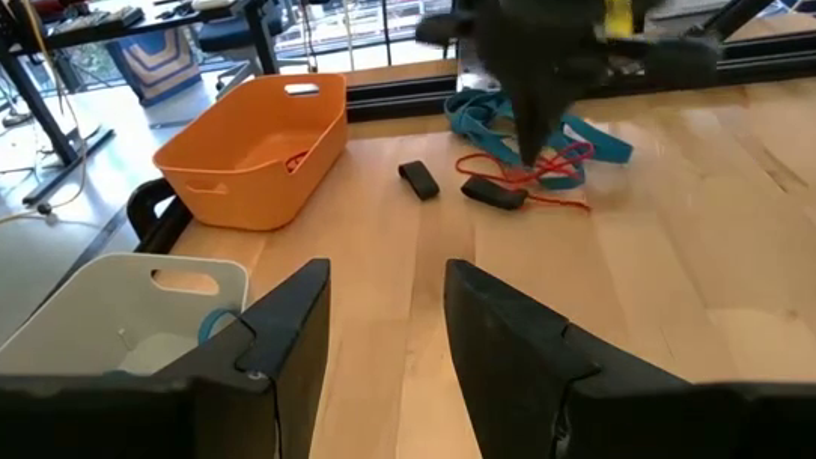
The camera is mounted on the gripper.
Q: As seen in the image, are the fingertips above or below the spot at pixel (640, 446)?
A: above
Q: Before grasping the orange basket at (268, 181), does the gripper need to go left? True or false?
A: true
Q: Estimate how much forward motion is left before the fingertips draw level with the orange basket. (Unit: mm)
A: 303 mm
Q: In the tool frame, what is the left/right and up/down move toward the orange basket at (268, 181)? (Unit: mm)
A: 79 mm to the left / 79 mm down
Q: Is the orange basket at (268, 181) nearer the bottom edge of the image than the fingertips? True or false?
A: false
